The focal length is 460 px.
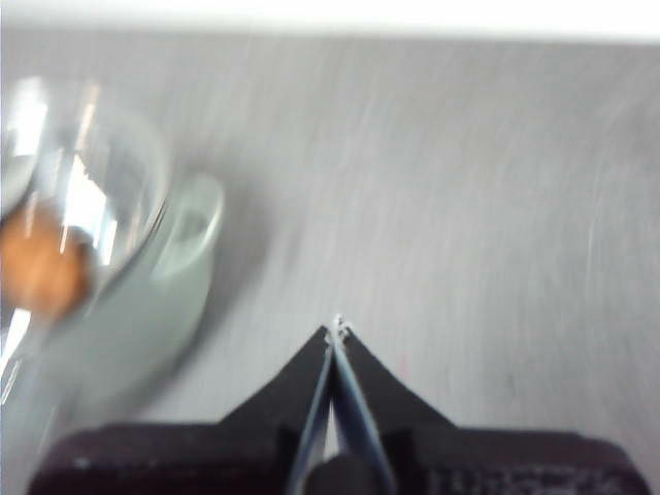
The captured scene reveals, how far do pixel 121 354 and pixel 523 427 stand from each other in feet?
1.023

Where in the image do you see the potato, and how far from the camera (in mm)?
[38, 265], 343 mm

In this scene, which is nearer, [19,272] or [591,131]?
[19,272]

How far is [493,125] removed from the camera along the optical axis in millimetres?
573

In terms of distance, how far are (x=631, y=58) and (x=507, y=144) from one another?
25.6 cm

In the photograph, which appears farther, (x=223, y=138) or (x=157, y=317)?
(x=223, y=138)

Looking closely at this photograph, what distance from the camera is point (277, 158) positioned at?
55.7cm

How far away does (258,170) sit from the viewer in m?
0.546

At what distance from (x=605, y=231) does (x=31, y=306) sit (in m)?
0.521

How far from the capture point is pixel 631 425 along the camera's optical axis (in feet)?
1.192

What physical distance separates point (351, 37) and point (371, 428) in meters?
0.701

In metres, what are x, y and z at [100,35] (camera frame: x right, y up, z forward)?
(-0.365, 0.323, 0.716)

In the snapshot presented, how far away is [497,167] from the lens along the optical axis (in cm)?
53.1

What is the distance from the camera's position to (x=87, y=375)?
0.333 m

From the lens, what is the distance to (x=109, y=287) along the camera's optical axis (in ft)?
1.006

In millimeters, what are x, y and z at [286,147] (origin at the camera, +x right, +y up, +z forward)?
(-64, 120, 567)

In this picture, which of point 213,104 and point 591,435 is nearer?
point 591,435

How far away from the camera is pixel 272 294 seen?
1.465 feet
